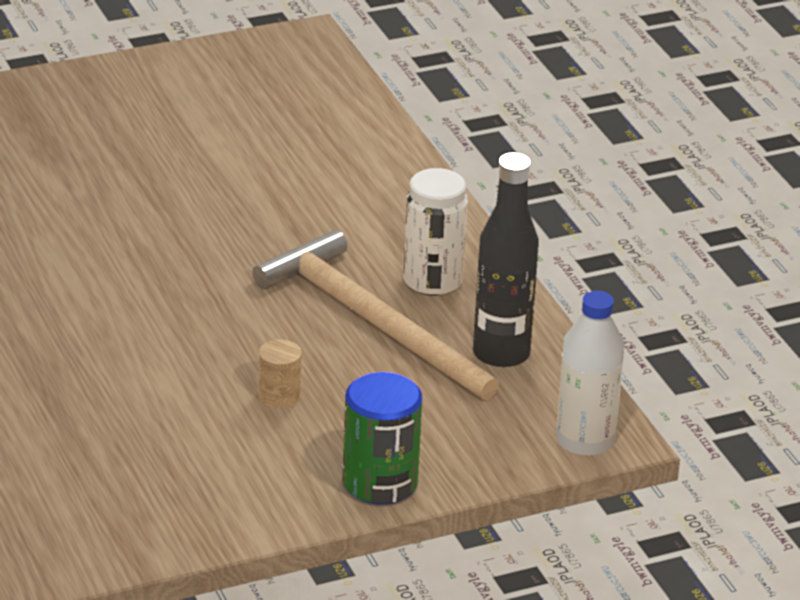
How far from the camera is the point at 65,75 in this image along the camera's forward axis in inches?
144.71

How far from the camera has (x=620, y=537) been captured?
13.944ft

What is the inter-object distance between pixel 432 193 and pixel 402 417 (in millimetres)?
361

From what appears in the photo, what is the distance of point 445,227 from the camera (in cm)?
328.2

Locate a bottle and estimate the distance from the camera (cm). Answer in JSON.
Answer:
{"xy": [507, 271], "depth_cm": 316.9}

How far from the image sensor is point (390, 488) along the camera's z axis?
9.941ft

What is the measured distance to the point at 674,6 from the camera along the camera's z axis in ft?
17.85

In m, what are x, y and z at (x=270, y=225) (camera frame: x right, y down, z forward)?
(-0.141, -0.081, 3.435)

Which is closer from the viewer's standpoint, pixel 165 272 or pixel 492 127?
pixel 165 272

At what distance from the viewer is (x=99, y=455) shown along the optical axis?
3091 millimetres

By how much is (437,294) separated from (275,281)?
0.17 m

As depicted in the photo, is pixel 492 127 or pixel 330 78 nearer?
pixel 330 78

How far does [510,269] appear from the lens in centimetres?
316.7

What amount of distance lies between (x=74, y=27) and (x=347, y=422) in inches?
95.13

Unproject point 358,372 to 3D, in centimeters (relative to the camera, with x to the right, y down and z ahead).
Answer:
(-4.2, 7.4, 322.0)

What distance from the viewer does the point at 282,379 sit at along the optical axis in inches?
123.84

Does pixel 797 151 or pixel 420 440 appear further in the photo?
pixel 797 151

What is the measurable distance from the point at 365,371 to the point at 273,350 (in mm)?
116
